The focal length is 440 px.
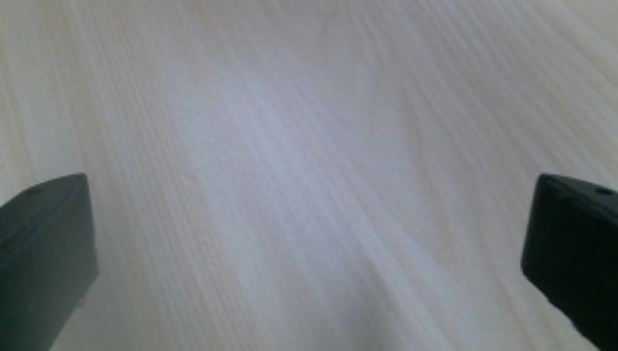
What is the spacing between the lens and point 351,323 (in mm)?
158

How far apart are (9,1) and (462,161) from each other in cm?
21.4

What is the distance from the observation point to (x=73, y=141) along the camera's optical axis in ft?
0.555

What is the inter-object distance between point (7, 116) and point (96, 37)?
5.1cm

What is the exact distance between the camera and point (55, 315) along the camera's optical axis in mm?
74

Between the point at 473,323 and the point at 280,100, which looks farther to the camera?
the point at 280,100

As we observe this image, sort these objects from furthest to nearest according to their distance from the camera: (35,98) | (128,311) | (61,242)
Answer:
(35,98) > (128,311) > (61,242)

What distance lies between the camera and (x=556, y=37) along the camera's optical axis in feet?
0.682

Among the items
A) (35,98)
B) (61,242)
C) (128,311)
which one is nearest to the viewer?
(61,242)

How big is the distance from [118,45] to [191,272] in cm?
10.5

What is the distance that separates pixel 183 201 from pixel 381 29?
11.7 centimetres

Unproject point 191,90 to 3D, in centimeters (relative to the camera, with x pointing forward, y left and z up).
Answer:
(18.2, 5.0, 3.6)

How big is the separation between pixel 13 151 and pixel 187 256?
0.084 metres

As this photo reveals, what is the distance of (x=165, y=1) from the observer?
19.6cm

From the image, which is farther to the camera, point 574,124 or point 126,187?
point 574,124

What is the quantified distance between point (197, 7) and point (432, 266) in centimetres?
15.0

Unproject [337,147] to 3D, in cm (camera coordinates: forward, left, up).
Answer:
(18.0, -1.1, 1.2)

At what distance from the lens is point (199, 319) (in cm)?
15.3

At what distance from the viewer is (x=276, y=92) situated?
18.5 centimetres

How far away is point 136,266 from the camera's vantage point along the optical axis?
15.6 centimetres

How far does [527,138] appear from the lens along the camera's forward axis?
0.189 meters

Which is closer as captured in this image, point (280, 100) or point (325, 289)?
point (325, 289)

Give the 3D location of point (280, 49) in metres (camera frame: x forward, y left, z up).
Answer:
(0.193, 0.013, 0.056)
